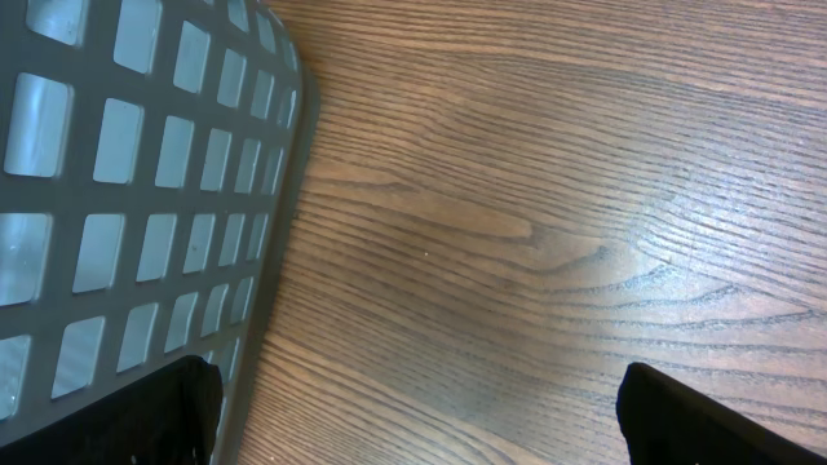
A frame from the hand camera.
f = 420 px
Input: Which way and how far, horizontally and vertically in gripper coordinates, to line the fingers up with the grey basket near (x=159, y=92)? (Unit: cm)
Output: left: 8.5 cm, then up: 5.3 cm
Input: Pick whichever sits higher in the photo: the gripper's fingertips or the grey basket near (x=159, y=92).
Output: the grey basket near (x=159, y=92)
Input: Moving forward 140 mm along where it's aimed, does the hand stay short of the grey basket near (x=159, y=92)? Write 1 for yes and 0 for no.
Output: 0
